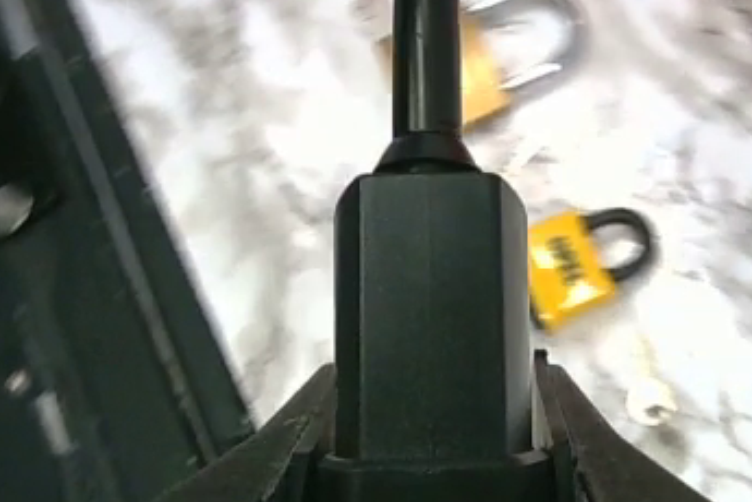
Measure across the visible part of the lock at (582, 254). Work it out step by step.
Actual size ≈ 4.2 cm
Endpoints: (562, 215), (606, 300)
Apparent size = √((606 - 562)² + (300 - 215)²) = 96 px
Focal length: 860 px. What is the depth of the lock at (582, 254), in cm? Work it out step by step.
Depth = focal length × actual size / apparent size = 860 × 4.2 / 96 = 37.6 cm
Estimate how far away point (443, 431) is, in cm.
8.7
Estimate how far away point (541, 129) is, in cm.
41.9
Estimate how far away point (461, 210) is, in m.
0.091
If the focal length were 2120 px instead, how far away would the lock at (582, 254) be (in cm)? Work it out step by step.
Depth = focal length × actual size / apparent size = 2120 × 4.2 / 96 = 92.8 cm
